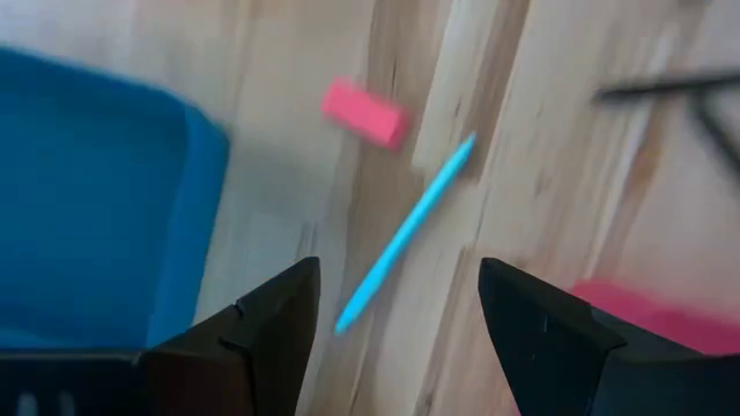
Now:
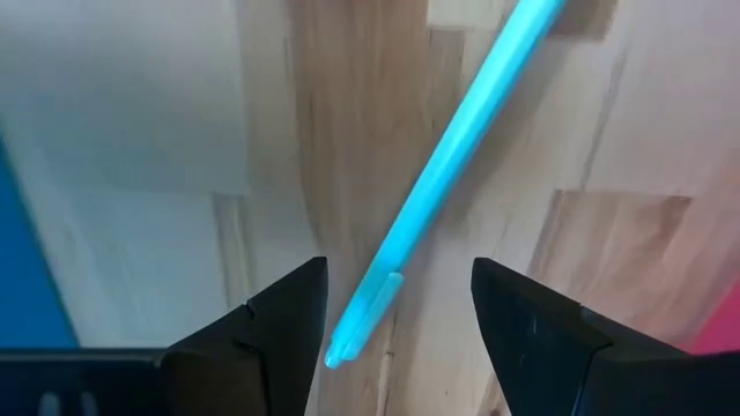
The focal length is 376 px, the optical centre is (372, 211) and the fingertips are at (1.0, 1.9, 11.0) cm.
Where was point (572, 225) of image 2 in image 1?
[470, 267]
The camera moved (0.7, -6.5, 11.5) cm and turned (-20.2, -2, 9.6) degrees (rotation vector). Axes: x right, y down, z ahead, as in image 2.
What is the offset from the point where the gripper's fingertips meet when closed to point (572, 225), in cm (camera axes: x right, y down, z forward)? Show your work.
Match in image 1: (470, 267)
Lens distortion: small
Without the rotation = (470, 267) rotated by (20.2, 2, -9.6) degrees = (483, 114)
Disparity in y = 114 - 225 = -111 px
Pixels from centre = 114 - 211 = -97 px
Depth = (focal length · move down - pixels from centre · move ahead) / disparity = (376 · (-6.5) - (-97) · 11.5) / (-111) = (-2444 - (-1115.5)) / (-111) = -1328.5 / (-111) = 12.0 cm
Right of the camera = (x - centre x) · depth / focal length = (572 - 372) · 12.0 / 376 = 6.4 cm
Down from the camera = (y - centre y) · depth / focal length = (225 - 211) · 12.0 / 376 = 0.4 cm
From the fingertips = (right, down, depth) - fingertips = (6.4, 0.4, 12.0) - (1.0, 1.9, 11.0) = (5.4, -1.5, 1.0) cm
Is that point where the fingertips would close? no
